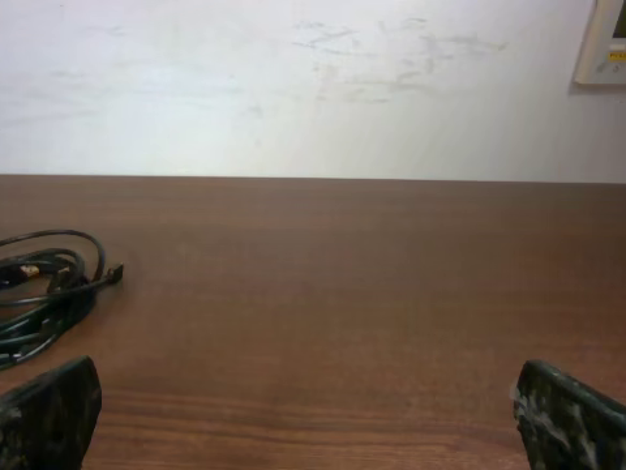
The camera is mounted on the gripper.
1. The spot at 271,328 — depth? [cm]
35.2 centimeters
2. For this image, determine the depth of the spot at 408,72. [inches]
21.7 inches
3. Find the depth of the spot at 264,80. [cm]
56.0 centimeters
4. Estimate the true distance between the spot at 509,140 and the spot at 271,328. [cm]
44.7 centimeters
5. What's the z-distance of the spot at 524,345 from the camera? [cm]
33.8 centimeters
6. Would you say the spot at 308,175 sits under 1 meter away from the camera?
yes
